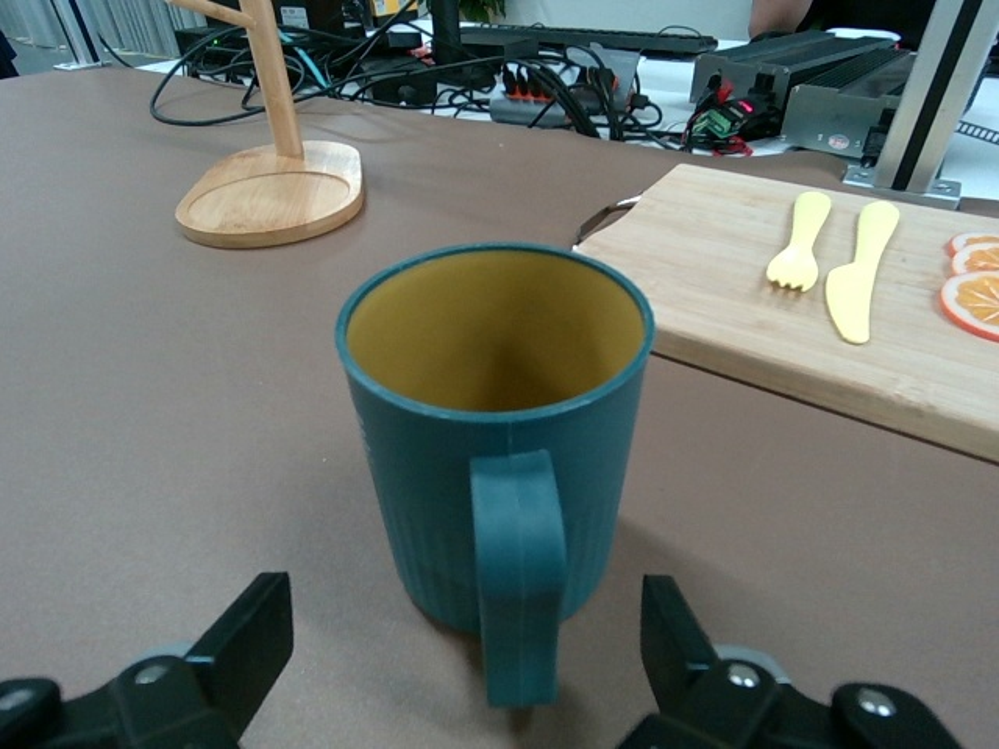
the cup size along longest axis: 119 mm.
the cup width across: 71 mm.
